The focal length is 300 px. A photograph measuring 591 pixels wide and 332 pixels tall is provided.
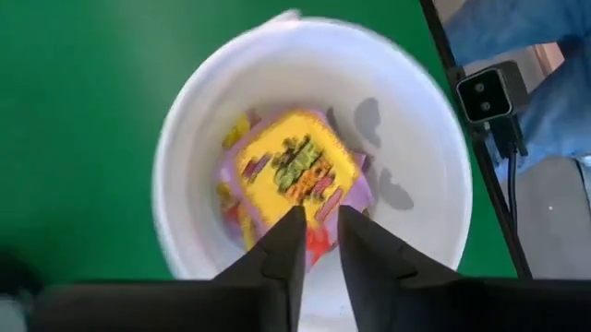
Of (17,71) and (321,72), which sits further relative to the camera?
(17,71)

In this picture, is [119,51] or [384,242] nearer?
[384,242]

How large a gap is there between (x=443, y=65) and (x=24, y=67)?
1.146 feet

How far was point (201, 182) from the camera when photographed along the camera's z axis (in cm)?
15.6

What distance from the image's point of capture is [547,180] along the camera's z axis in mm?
1452

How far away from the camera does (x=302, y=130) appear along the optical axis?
185 millimetres

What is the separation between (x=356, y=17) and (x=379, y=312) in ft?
0.900

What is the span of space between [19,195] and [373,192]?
0.236 meters

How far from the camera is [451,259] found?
142 millimetres

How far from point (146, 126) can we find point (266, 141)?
0.105 meters

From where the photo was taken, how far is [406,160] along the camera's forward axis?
0.603 ft

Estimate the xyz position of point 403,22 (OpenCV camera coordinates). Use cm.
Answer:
(10.3, -14.3, 29.1)

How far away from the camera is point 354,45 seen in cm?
15.1

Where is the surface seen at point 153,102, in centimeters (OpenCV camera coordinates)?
(-10.7, -4.9, 22.3)

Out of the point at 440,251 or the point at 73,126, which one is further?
the point at 73,126

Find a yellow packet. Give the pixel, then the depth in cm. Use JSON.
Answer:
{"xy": [295, 171], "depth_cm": 17.6}

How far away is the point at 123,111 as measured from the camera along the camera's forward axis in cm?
21.6

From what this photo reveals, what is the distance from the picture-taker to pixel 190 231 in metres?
0.130
